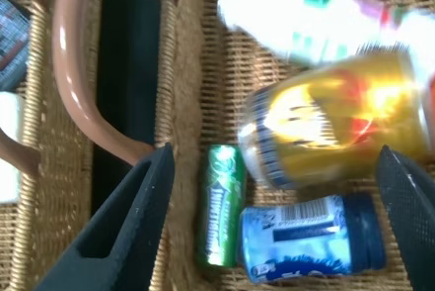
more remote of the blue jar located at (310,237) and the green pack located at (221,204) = green pack
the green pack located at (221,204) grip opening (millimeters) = 30
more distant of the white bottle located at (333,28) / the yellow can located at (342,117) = white bottle
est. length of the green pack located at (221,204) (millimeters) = 84
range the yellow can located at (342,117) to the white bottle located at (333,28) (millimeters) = 65
